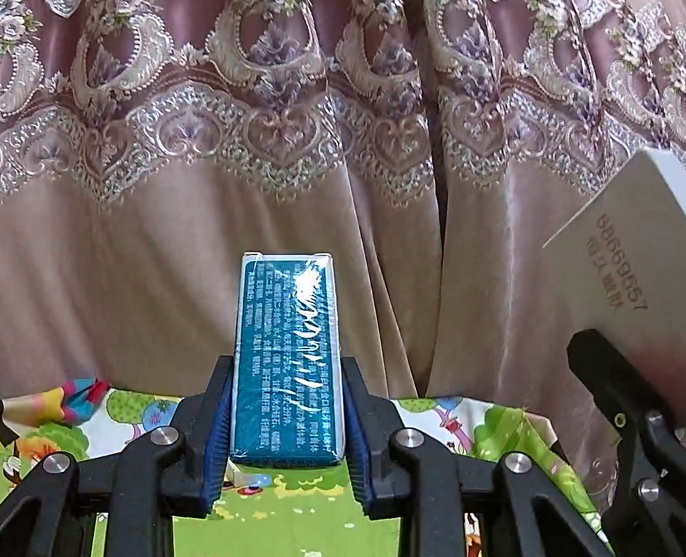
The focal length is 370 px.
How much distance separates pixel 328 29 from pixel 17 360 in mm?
850

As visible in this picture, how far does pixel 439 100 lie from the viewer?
1.818 feet

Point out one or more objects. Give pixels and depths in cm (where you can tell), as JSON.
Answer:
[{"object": "white box", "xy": [650, 287]}, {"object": "cartoon mat", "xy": [290, 544], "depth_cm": 37.2}, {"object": "teal box", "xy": [289, 359], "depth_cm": 10.2}]

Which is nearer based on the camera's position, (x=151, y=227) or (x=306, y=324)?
(x=306, y=324)

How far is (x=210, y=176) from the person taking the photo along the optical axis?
0.554 m

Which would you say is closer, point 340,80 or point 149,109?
point 149,109

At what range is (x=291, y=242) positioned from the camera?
1.919 ft

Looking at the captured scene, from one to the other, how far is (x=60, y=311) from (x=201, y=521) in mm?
462

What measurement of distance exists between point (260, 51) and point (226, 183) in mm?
224

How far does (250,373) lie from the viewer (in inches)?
3.90

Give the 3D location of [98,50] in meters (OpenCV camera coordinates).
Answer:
(-0.390, -0.386, 0.428)

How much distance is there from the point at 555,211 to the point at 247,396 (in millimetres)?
687

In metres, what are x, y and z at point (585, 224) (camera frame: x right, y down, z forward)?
(0.094, -0.019, 0.118)

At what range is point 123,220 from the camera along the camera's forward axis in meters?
0.510

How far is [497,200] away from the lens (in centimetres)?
57.7

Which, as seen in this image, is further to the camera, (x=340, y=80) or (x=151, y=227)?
(x=340, y=80)

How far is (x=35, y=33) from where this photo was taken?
0.397 m

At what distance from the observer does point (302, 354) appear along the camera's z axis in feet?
0.339
